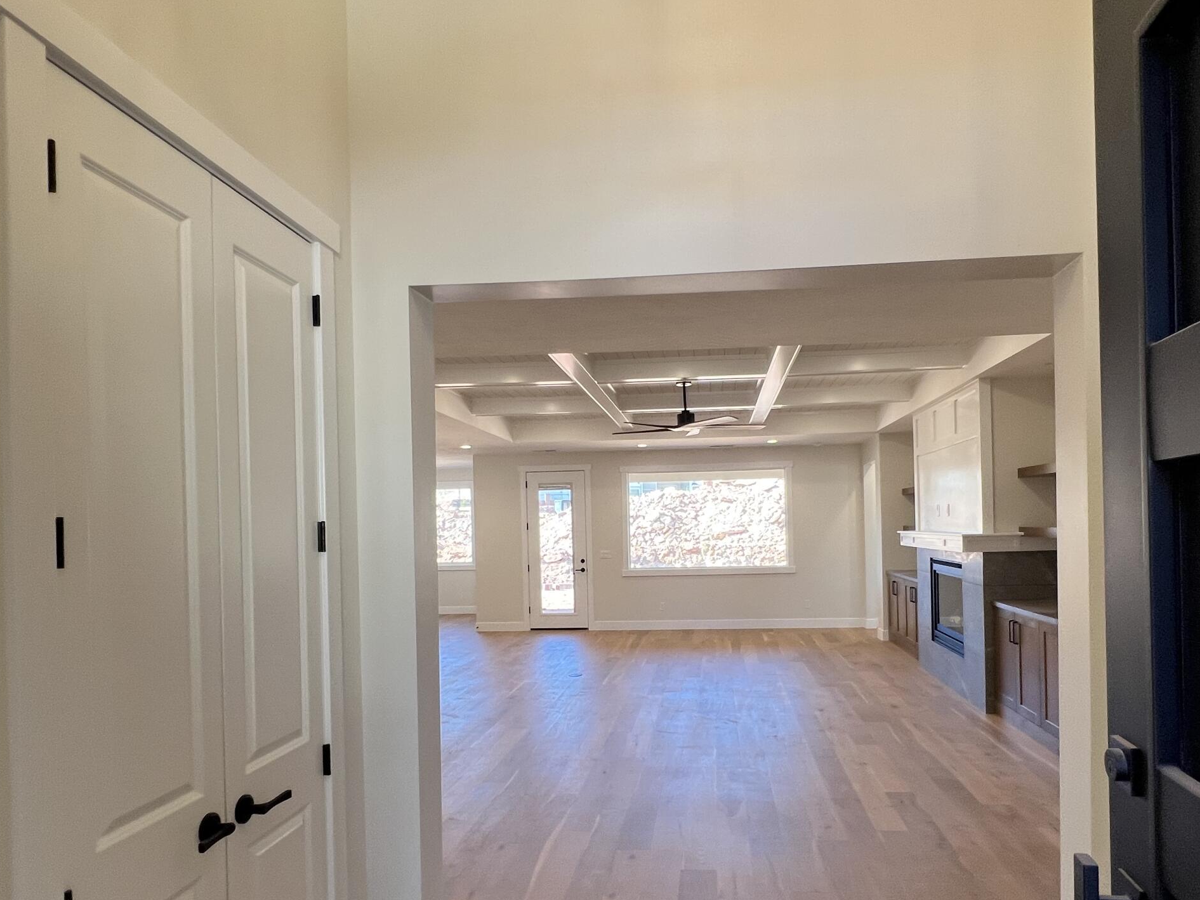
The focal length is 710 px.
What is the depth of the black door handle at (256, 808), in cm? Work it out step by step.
Endpoints: (233, 817), (292, 791)
True size: about 16.3 cm
Apparent size = sqrt((292 - 233)^2 + (817 - 791)^2) = 64 px
Depth = focal length * true size / apparent size = 710 * 16.3 / 64 = 180.8 cm
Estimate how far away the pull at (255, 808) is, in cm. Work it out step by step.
Endpoints: (233, 816), (291, 790)
True size: about 16.1 cm
Apparent size = sqrt((291 - 233)^2 + (816 - 790)^2) = 64 px
Depth = focal length * true size / apparent size = 710 * 16.1 / 64 = 178.6 cm
